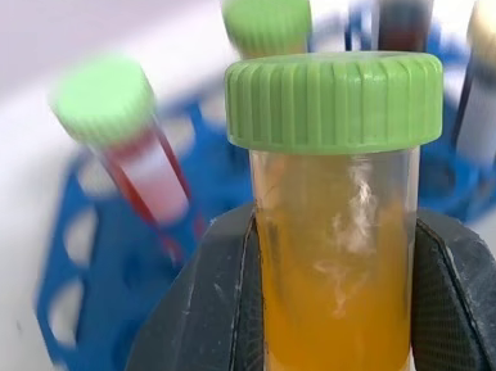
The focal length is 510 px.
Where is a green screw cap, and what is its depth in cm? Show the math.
Location: (267, 14)
Opposite edges: (225, 27), (310, 6)
Span in the image = sqrt((310 - 225)^2 + (27 - 6)^2) = 88 px
Physical span ≈ 3.3 cm
Distance from the camera = focal length * physical span / span in the image = 510 * 3.3 / 88 = 19.1 cm
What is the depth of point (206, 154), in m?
0.244
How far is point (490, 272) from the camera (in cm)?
7.2
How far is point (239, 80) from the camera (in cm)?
7.7
